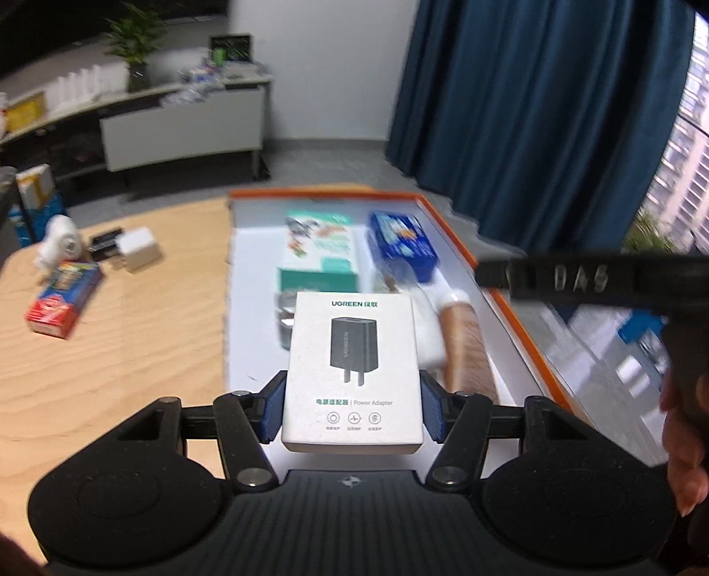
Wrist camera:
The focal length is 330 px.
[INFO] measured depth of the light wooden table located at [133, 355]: 9.1 inches
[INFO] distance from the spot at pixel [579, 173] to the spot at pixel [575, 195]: 3.1 inches
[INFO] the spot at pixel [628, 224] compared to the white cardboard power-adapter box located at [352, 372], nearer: the white cardboard power-adapter box located at [352, 372]
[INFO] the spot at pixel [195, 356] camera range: 9.6 inches
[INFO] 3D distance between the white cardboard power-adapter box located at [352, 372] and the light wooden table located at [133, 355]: 8.1 inches
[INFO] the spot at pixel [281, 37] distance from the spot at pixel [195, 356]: 64.4 inches
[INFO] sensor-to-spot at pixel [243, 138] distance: 43.3 inches
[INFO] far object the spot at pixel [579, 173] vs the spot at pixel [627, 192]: the spot at pixel [579, 173]
